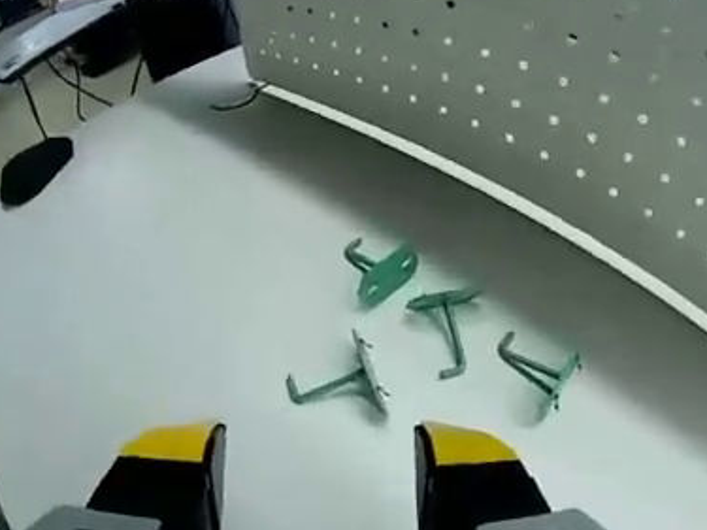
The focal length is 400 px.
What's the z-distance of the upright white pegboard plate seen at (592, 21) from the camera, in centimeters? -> 15.0 cm
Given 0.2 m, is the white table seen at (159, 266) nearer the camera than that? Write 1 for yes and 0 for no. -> 0
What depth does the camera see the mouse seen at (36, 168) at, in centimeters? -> 29.9 cm
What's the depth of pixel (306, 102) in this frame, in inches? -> 14.4 in
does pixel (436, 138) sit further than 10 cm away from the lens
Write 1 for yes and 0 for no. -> 1
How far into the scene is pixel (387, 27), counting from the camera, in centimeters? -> 24.5 cm
